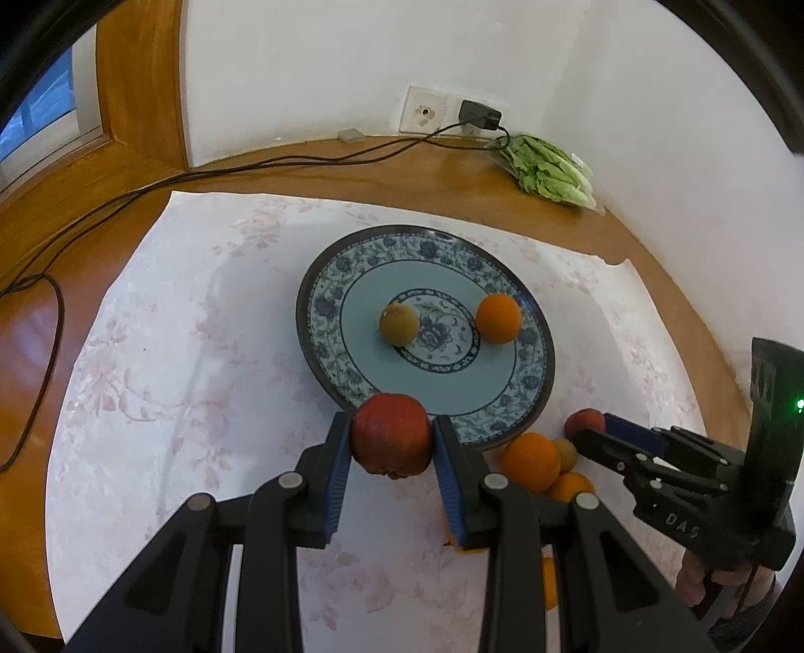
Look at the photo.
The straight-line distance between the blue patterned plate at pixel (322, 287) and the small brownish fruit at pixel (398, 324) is 5.6 centimetres.
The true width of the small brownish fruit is 2.4 centimetres.
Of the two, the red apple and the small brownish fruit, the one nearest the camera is the red apple.
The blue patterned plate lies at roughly 19.2 centimetres from the camera.
